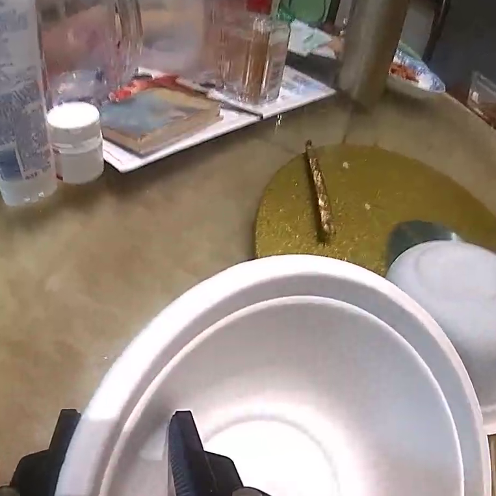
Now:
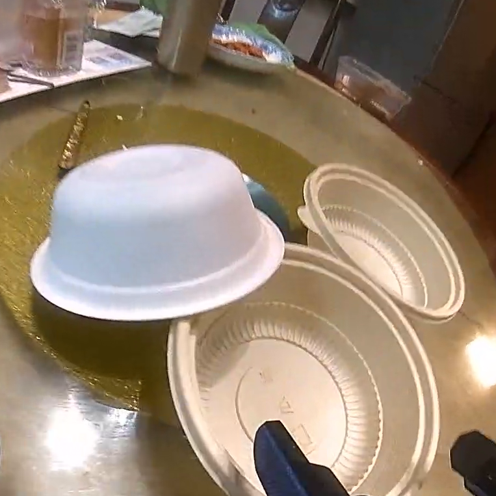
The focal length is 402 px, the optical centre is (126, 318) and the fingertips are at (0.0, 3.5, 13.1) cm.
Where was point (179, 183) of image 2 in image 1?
out of view
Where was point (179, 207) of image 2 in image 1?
out of view
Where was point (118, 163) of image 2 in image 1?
[441, 272]
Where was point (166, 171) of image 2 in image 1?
[495, 295]
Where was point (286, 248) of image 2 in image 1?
out of view
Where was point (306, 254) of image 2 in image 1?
out of view
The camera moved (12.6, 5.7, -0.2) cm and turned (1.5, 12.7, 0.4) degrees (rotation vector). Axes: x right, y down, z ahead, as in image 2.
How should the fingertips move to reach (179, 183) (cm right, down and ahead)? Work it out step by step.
In image 1: out of view, so can't triangulate
Depth ≈ 15.9 cm
Right of the camera ≈ 2.2 cm
Down from the camera ≈ -5.6 cm
From the fingertips = (right, down, depth) - fingertips = (2.2, -5.6, 15.9) - (0.0, 3.5, 13.1) = (2.2, -9.1, 2.8) cm
Would the fingertips close on that exact spot? no
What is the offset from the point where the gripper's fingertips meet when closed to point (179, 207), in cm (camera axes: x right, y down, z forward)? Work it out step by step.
In image 1: out of view, so can't triangulate
Depth ≈ 15.5 cm
Right of the camera = (x - centre x) × depth / focal length = (179 - 126) × 15.5 / 402 = 2.0 cm
Down from the camera = (y - centre y) × depth / focal length = (207 - 318) × 15.5 / 402 = -4.3 cm
From the fingertips = (right, down, depth) - fingertips = (2.0, -4.3, 15.5) - (0.0, 3.5, 13.1) = (2.0, -7.8, 2.4) cm
Would the fingertips close on that exact spot? no
